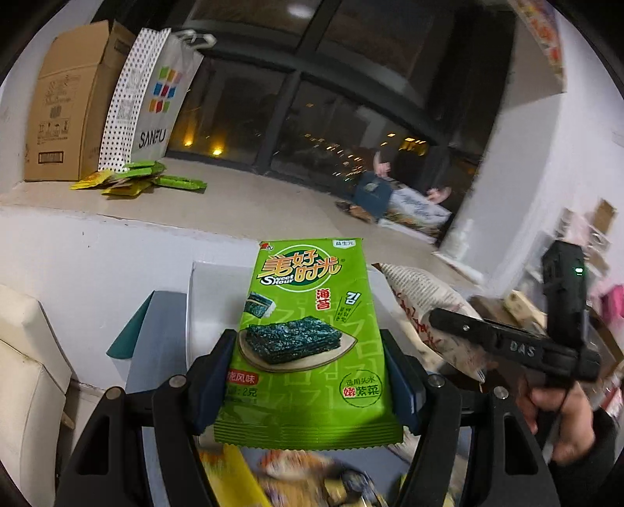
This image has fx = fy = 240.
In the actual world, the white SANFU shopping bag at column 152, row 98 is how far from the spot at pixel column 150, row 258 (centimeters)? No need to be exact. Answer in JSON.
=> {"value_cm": 46}
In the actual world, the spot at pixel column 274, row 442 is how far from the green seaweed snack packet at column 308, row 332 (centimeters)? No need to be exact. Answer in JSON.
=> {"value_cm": 5}
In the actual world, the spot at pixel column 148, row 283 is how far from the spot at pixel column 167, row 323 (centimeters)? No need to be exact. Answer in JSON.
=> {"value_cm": 10}
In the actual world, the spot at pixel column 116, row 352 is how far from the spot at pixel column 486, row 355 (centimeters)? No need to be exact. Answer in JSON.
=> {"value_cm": 67}
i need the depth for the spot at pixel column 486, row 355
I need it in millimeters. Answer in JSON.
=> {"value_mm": 154}
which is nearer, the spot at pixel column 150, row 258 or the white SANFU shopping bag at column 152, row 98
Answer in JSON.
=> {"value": "spot at pixel column 150, row 258"}
